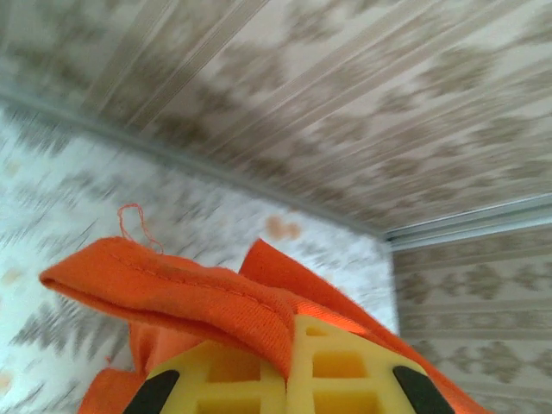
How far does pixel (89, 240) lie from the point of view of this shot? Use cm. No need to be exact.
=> 33 cm
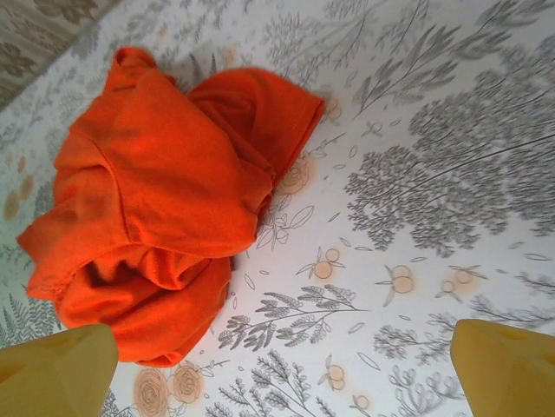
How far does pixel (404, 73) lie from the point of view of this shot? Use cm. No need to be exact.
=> 20 cm
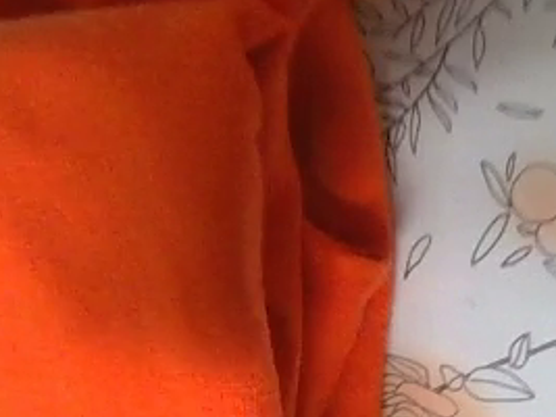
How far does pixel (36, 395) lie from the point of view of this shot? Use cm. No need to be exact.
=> 13 cm
